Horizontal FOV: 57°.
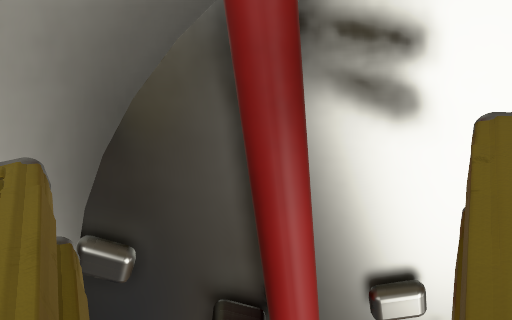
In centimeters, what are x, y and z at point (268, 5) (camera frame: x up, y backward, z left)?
(4.3, -13.1, -0.3)

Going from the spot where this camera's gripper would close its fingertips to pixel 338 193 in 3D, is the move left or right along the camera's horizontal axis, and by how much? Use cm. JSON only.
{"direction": "right", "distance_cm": 3.3}

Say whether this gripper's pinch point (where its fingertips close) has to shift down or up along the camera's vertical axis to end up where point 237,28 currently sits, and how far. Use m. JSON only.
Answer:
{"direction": "up", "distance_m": 0.049}

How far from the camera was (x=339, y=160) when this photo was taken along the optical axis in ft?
0.615

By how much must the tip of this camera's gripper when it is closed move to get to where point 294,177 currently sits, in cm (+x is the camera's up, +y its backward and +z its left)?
(0.5, -1.4, -1.2)

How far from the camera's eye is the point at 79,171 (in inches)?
10.34

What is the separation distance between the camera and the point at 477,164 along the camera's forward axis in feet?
0.359

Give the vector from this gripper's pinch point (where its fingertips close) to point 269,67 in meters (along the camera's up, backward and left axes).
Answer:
(0.039, 0.007, -0.003)

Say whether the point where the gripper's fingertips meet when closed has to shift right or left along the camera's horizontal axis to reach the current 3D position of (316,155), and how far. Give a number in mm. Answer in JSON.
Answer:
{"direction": "right", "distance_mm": 23}

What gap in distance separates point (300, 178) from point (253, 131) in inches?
0.97

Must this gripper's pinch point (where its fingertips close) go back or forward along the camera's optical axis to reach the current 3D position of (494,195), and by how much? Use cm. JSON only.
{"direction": "back", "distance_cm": 4.8}

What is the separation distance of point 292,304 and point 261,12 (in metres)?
0.116

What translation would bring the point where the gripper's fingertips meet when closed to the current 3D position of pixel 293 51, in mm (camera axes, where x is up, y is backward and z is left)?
(44, 6, -10)

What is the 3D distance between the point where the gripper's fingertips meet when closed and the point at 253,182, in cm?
1.9

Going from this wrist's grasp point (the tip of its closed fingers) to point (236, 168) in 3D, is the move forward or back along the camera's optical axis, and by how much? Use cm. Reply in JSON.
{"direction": "forward", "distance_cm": 4.4}

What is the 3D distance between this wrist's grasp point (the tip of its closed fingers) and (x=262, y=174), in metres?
0.015

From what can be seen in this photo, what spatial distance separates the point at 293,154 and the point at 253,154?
0.53 inches

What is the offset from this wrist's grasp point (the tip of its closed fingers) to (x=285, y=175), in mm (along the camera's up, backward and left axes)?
(6, -12, -9)

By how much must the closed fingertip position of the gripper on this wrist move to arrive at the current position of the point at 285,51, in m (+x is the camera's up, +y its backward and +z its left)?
(0.043, 0.008, -0.008)

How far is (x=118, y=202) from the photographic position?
19.9 centimetres
